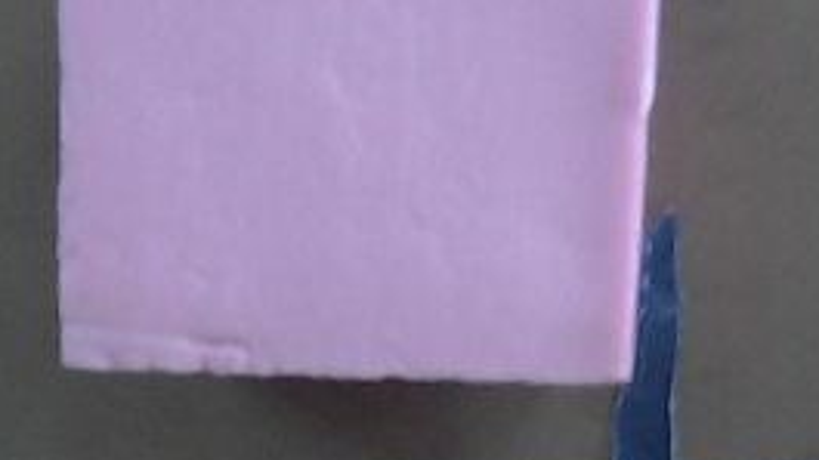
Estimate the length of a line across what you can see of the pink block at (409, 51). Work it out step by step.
True size ≈ 6.0 cm
Edges: (61, 46), (655, 56)
Size in the image = √((655 - 61)² + (56 - 46)²) = 594 px
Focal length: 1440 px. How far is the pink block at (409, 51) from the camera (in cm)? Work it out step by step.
Distance = focal length · true size / size in the image = 1440 · 6.0 / 594 = 14.5 cm
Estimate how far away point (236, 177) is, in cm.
14.7
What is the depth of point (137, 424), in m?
0.208
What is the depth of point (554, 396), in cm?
20.6
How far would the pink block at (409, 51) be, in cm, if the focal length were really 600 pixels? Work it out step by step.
Distance = focal length · true size / size in the image = 600 · 6.0 / 594 = 6.1 cm
